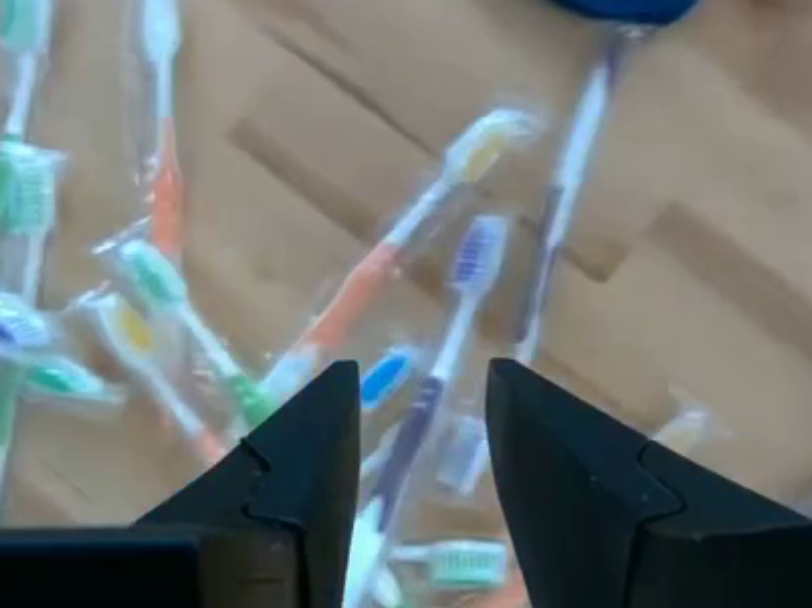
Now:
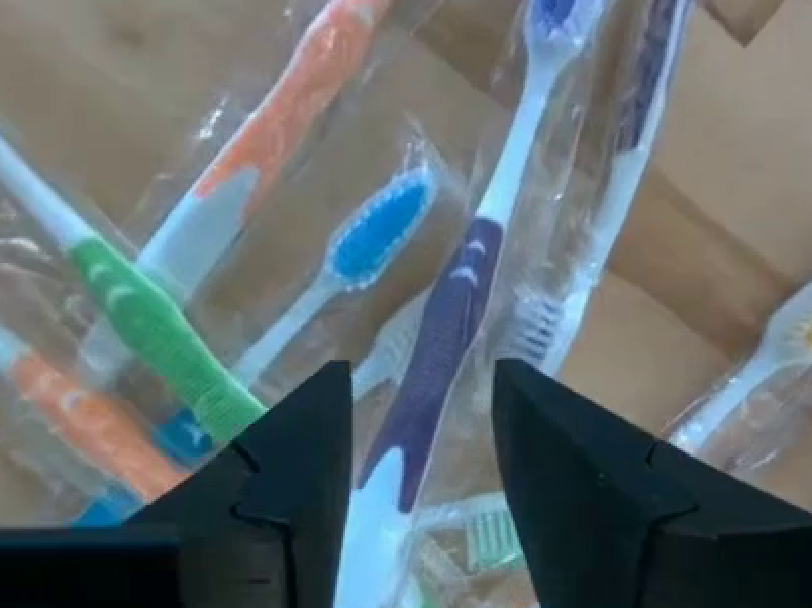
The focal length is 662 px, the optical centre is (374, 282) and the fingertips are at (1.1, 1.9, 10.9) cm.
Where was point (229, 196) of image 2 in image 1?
[305, 357]
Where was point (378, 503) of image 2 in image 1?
[361, 524]
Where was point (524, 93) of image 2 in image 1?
[459, 311]
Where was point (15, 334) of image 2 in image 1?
[198, 418]
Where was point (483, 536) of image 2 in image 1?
[443, 566]
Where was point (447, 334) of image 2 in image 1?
[404, 438]
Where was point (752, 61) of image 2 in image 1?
[606, 292]
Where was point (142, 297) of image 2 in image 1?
[259, 404]
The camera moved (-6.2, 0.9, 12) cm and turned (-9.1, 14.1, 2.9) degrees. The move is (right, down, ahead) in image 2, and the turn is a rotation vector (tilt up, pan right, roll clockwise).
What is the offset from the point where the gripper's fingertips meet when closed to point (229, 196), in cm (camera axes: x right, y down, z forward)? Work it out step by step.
Same point in image 1: (305, 357)
Lens distortion: small
With the camera's turn undone = (305, 357) rotated by (9.1, -14.1, -2.9) degrees = (135, 260)
Disparity in x = 135 - 229 = -94 px
Pixels from centre = 135 - 374 = -239 px
Depth = (focal length * move right - pixels from centre * move ahead) / disparity = (662 * (-6.2) - (-239) * 12) / (-94) = (-4104.4 - (-2868)) / (-94) = -1236.4 / (-94) = 13.2 cm
Right of the camera = (x - centre x) * depth / focal length = (229 - 374) * 13.2 / 662 = -2.9 cm
Down from the camera = (y - centre y) * depth / focal length = (196 - 282) * 13.2 / 662 = -1.7 cm
From the fingertips = (right, down, depth) - fingertips = (-2.9, -1.7, 13.2) - (1.1, 1.9, 10.9) = (-4.0, -3.6, 2.3) cm
Between the fingers? no
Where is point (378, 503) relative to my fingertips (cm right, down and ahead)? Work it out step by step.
Same point in image 1: (361, 524)
Lens distortion: small
With the camera's turn undone = (361, 524) rotated by (9.1, -14.1, -2.9) degrees = (208, 420)
Disparity in x = 208 - 378 = -170 px
Pixels from centre = 208 - 374 = -166 px
Depth = (focal length * move right - pixels from centre * move ahead) / disparity = (662 * (-6.2) - (-166) * 12) / (-170) = (-4104.4 - (-1992)) / (-170) = -2112.4 / (-170) = 12.4 cm
Right of the camera = (x - centre x) * depth / focal length = (378 - 374) * 12.4 / 662 = 0.1 cm
Down from the camera = (y - centre y) * depth / focal length = (503 - 282) * 12.4 / 662 = 4.1 cm
From the fingertips = (right, down, depth) - fingertips = (0.1, 4.1, 12.4) - (1.1, 1.9, 10.9) = (-1.0, 2.2, 1.5) cm
Between the fingers? no
